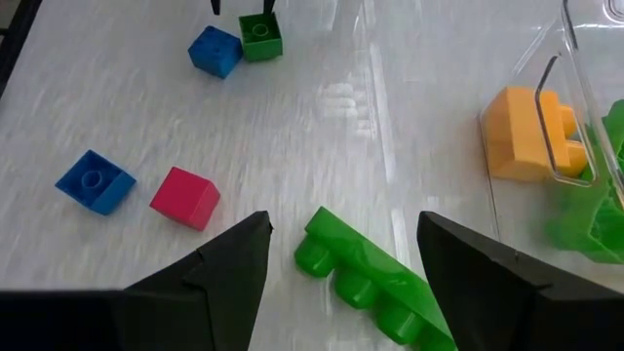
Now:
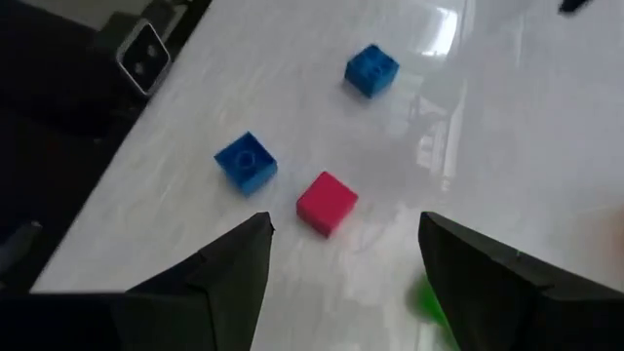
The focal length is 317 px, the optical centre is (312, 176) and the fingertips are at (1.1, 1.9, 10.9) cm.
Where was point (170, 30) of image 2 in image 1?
out of view
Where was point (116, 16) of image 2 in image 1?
out of view
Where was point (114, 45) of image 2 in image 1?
out of view
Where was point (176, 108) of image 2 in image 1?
[13, 148]
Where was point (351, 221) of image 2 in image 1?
[222, 208]
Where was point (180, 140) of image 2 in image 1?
[24, 180]
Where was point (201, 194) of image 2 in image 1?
[57, 227]
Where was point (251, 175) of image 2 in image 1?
[100, 193]
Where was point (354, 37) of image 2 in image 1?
[195, 22]
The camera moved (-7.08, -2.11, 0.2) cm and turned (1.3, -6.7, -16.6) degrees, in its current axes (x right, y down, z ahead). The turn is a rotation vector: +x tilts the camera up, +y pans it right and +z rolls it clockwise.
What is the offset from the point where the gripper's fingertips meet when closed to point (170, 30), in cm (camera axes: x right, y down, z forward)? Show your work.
Same point in image 1: out of view, so can't triangulate
Estimated depth ≈ 28.0 cm
Right of the camera ≈ -12.7 cm
Down from the camera ≈ -13.0 cm
From the fingertips = (right, down, depth) − fingertips = (-12.7, -13.0, 28.0) − (1.1, 1.9, 10.9) = (-13.8, -14.9, 17.1) cm
Between the fingers? no
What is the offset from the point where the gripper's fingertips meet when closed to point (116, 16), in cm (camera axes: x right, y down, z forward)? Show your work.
Same point in image 1: out of view, so can't triangulate
Estimated depth ≈ 22.4 cm
Right of the camera ≈ -14.1 cm
Down from the camera ≈ -11.5 cm
From the fingertips = (right, down, depth) − fingertips = (-14.1, -11.5, 22.4) − (1.1, 1.9, 10.9) = (-15.2, -13.4, 11.5) cm
Between the fingers? no
